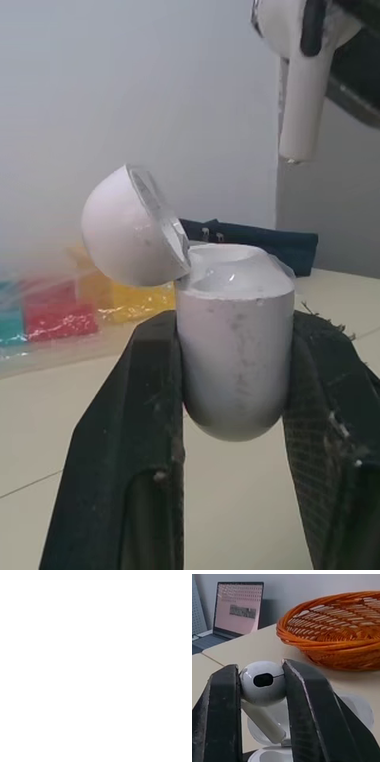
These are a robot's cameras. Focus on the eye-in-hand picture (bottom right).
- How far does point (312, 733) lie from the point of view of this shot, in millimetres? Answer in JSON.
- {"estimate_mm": 71}
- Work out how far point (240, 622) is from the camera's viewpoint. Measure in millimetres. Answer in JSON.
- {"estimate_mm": 1129}
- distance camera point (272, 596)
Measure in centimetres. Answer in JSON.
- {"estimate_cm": 109}
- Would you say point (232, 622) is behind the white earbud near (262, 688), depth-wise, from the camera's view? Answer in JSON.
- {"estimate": true}
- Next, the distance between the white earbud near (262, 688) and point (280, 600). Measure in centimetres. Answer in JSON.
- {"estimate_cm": 99}
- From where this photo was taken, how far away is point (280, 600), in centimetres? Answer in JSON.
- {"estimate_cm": 106}
